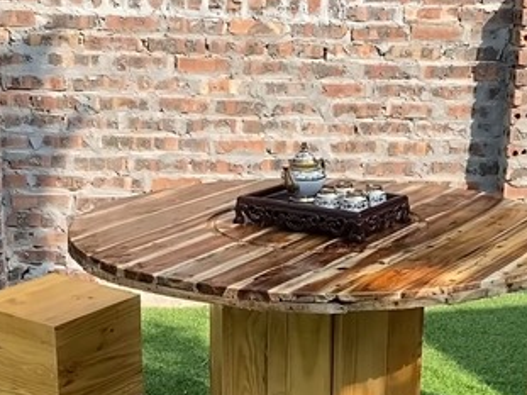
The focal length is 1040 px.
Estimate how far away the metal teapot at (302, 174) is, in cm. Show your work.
Edges: (322, 159), (293, 196)
Real span ≈ 12.3 cm
Span in pixels = √((322 − 293)² + (196 − 159)²) = 47 px
Depth = focal length × real span ÷ span in pixels = 1040 × 12.3 ÷ 47 = 272.2 cm
